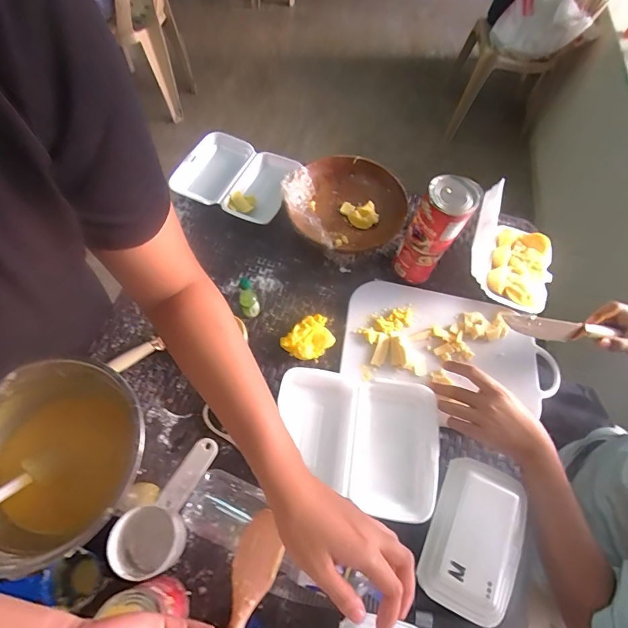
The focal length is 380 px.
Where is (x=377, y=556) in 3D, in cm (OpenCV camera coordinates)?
(5.3, 20.1, 31.4)

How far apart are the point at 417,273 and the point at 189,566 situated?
0.55 meters

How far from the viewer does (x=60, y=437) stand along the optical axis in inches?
20.38

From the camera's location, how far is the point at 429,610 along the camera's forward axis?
476 millimetres

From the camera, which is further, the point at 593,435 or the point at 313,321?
the point at 593,435

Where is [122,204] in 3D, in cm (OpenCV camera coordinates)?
(-13.4, -7.7, 26.6)

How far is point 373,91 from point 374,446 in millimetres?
1833

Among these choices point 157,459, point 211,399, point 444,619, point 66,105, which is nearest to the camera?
point 66,105

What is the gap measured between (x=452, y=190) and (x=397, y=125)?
4.812ft

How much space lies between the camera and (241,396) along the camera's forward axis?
1.140ft

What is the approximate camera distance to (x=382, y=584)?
308 millimetres

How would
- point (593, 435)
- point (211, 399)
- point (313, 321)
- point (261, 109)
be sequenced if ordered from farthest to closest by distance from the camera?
point (261, 109), point (593, 435), point (313, 321), point (211, 399)

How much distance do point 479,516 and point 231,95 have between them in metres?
1.97

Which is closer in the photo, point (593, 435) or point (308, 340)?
point (308, 340)

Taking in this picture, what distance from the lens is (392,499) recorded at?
52.1 cm

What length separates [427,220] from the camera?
0.56 m

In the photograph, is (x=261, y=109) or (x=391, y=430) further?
(x=261, y=109)

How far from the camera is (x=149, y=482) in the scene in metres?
0.53

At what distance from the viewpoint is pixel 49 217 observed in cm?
22.3

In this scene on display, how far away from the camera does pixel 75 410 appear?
0.53 meters

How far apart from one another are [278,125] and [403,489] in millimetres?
1867

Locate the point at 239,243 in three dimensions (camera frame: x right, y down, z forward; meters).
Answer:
(-0.141, -0.132, 0.715)

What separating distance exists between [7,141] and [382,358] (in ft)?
1.76
